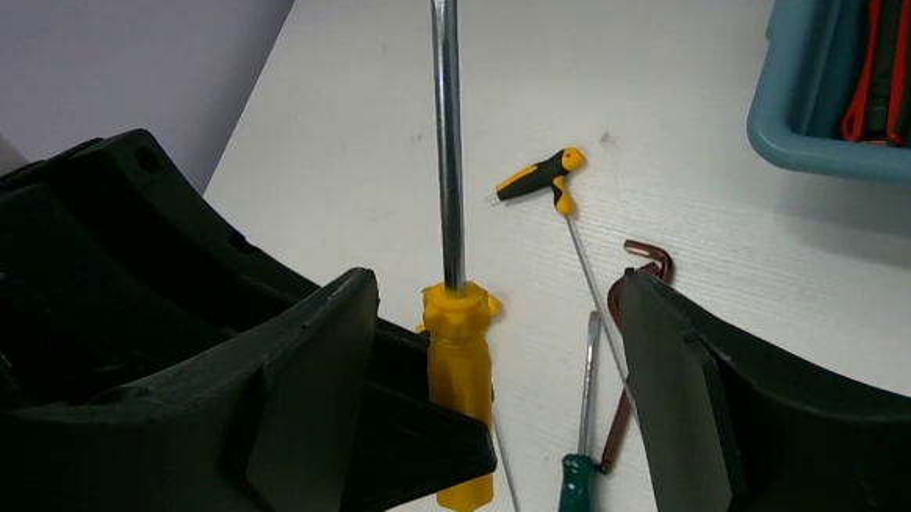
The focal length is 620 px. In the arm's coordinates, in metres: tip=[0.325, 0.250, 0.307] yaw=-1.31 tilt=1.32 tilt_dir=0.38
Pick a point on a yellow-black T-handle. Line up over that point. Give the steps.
Yellow-black T-handle: at (551, 174)
Spot straight below the gripper: (717, 407)
Offset right in the picture: about -0.101 m
Offset up in the picture: about 0.186 m
Picture right, in the arm's axes = (cos(yaw), sin(yaw)) = (cos(-1.31), sin(-1.31)) = (0.258, -0.966)
Picture up, in the arm's axes = (-sin(yaw), cos(yaw)) = (0.966, 0.258)
Move = offset right * picture right + offset up * picture up = -0.101 * (0.258, -0.966) + 0.186 * (0.966, 0.258) = (0.154, 0.146) m
Goal = tip + move = (0.325, 0.250) + (0.154, 0.146) = (0.479, 0.396) m
Length of the move = sqrt(0.154^2 + 0.146^2) = 0.212 m
Already lined up (within 0.02 m)? 0.212 >= 0.02, so no
